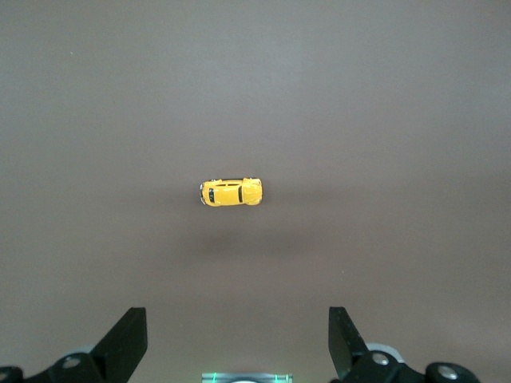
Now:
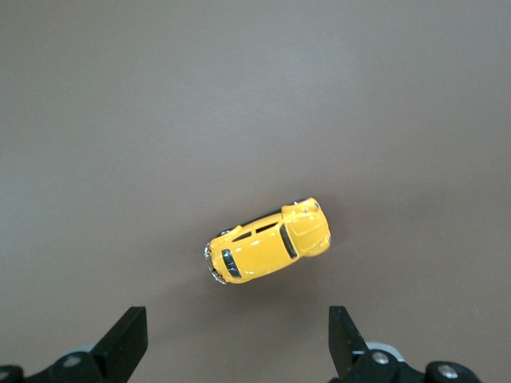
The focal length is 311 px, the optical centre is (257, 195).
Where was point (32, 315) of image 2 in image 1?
[103, 187]
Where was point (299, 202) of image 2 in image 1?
[252, 178]
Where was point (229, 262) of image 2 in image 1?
[211, 195]
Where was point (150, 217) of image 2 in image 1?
[179, 160]
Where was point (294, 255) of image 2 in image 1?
[241, 201]
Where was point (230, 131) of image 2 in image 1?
[232, 134]
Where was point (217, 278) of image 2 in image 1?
[202, 200]
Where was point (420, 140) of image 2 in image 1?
[317, 170]
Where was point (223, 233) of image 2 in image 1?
[212, 180]
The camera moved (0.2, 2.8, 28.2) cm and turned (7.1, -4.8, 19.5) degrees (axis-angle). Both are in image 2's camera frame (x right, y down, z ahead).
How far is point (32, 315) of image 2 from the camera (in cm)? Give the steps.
In image 1: (103, 187)
Lens distortion: small
Corrected for the turn = (103, 187) rotated by (-7.1, 4.8, -19.5) degrees = (144, 271)
Shift in x = 144 - 32 = 112 px
Pixels from centre = 144 - 257 = -113 px
Depth = (focal length * move right - pixels from centre * move ahead) / shift = (311 * 0.2 - (-113) * 28.2) / 112 = (62.2 - (-3186.6)) / 112 = 3248.8 / 112 = 29.0 cm
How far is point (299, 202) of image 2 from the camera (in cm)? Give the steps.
In image 1: (252, 178)
Lens distortion: small
Corrected for the turn = (252, 178) rotated by (-7.1, 4.8, -19.5) degrees = (279, 214)
Shift in x = 279 - 299 = -20 px
Pixels from centre = 279 - 257 = 22 px
Depth = (focal length * move right - pixels from centre * move ahead) / shift = (311 * 0.2 - 22 * 28.2) / (-20) = (62.2 - 620.4) / (-20) = -558.2 / (-20) = 27.9 cm
